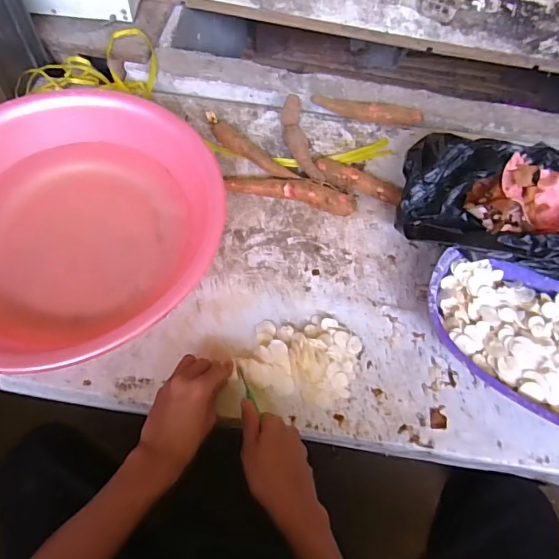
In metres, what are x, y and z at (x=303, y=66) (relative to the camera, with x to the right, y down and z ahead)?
(0.090, -0.832, 1.677)

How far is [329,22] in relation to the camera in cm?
85.9

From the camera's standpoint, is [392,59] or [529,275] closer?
[529,275]

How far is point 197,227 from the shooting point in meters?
0.61

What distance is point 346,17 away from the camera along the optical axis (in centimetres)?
86.6

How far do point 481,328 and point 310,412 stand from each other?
249 mm

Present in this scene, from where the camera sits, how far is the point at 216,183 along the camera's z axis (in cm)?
59.7

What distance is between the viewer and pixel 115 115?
25.84 inches

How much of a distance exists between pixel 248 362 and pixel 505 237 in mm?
388

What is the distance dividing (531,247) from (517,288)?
0.07 m

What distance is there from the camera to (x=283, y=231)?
0.70 metres

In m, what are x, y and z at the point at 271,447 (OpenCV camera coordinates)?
(-0.011, 0.181, 0.502)

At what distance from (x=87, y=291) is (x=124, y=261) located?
6.7 centimetres

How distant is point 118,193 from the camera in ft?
2.27

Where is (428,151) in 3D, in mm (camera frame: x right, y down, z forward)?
(232, -203, 702)

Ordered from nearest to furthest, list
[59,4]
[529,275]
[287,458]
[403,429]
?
1. [287,458]
2. [403,429]
3. [529,275]
4. [59,4]

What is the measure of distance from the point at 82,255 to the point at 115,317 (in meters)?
0.12

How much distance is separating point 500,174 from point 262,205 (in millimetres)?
352

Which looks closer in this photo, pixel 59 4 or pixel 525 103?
pixel 59 4

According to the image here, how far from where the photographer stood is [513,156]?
0.63 meters

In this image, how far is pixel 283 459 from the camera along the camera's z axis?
49.3cm

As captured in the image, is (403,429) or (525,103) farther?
(525,103)

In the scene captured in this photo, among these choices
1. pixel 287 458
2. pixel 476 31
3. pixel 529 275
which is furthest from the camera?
pixel 476 31
